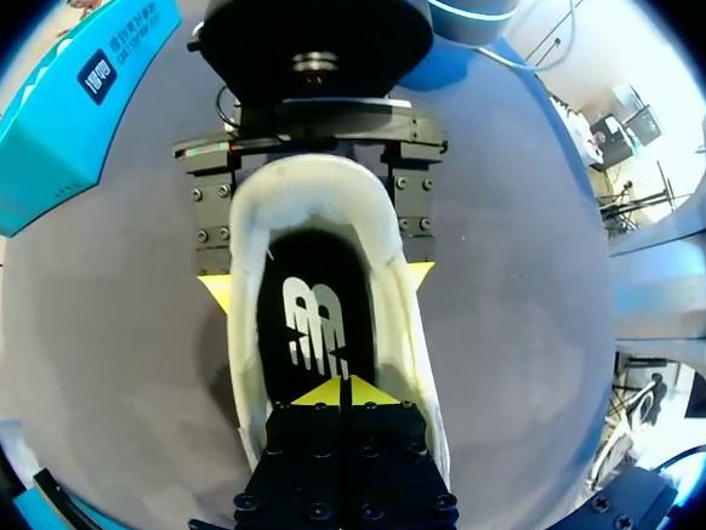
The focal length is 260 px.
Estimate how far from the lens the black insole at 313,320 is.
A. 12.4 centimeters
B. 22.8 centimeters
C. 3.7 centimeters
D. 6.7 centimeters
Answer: A
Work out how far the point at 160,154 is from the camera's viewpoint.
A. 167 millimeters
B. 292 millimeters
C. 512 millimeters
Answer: A
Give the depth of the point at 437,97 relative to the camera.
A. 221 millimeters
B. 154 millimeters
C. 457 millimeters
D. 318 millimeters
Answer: A
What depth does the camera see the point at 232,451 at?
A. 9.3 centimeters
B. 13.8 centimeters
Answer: B
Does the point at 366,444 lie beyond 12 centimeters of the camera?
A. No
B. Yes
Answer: A
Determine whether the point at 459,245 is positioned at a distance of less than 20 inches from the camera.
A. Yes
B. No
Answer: A
